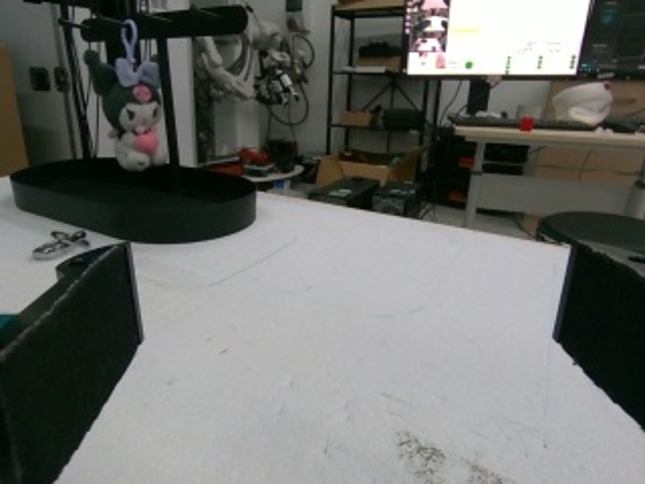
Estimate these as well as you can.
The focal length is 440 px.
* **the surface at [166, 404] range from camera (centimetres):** 18.8
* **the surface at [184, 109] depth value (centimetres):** 246.6
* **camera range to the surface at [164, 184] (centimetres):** 53.3
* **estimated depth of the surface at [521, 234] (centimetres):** 238.0
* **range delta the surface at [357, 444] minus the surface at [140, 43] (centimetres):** -33.5
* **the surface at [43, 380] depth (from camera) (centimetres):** 5.9
